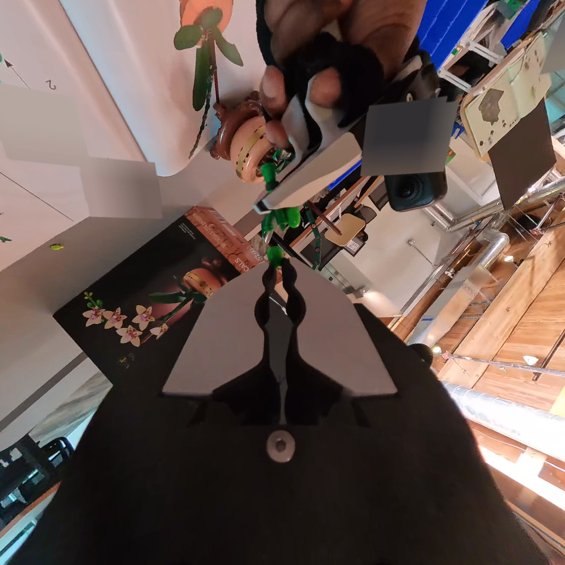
(1) How far is the spot at pixel (476, 351) beyond the spot at pixel (259, 66) as seen from the camera, in m?
Solution: Approximately 2.84 metres.
(2) Say the depth of the spot at pixel (154, 268). I need it in m.
Solution: Close to 0.37 metres.
(3) Do you think the spot at pixel (496, 324) or the spot at pixel (491, 259) is closer to the camera?
Solution: That's the spot at pixel (496, 324).
